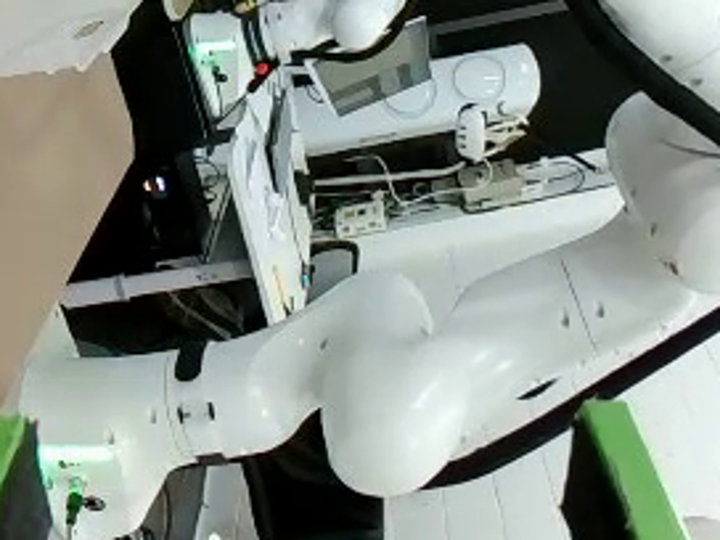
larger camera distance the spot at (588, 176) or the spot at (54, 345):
The spot at (588, 176)
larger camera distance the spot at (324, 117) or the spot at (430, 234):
The spot at (430, 234)
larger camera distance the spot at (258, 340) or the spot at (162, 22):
The spot at (162, 22)
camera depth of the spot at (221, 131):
1.99 meters
